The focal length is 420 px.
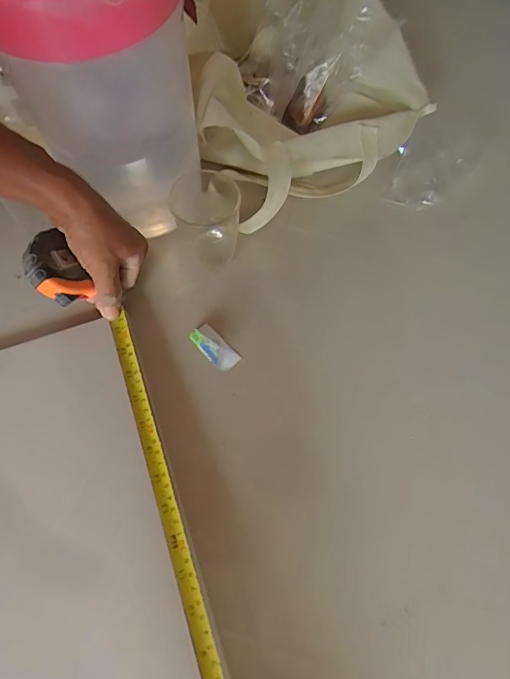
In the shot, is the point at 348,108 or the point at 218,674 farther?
the point at 348,108

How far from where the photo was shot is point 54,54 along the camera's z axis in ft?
0.892

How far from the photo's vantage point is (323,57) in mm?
530

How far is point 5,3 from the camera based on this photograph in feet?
0.848

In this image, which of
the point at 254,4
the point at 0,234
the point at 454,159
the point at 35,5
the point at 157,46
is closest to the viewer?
the point at 35,5

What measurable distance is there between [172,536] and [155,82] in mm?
389

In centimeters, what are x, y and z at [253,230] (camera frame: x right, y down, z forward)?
(-0.2, -12.7, 48.5)

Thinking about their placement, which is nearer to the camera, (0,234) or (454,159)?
(0,234)

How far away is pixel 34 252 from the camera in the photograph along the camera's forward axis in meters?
0.372

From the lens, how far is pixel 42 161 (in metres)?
0.328

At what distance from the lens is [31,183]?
0.328 metres

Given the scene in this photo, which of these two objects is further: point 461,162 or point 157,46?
point 461,162

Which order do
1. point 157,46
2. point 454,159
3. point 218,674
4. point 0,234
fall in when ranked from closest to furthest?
1. point 218,674
2. point 157,46
3. point 0,234
4. point 454,159

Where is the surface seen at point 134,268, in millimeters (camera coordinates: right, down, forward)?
(-120, -71, 415)

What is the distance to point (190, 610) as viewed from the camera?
32.0cm

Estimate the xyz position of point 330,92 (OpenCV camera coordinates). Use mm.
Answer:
(97, -317, 534)

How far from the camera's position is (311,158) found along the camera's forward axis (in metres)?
0.478

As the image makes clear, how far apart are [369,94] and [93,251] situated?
381 mm

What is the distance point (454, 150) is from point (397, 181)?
0.099 metres

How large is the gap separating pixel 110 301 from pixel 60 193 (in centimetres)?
10.7

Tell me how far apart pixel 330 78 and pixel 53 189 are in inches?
15.23

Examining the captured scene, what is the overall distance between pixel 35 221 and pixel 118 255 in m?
0.167

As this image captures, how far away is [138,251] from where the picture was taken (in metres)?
0.410
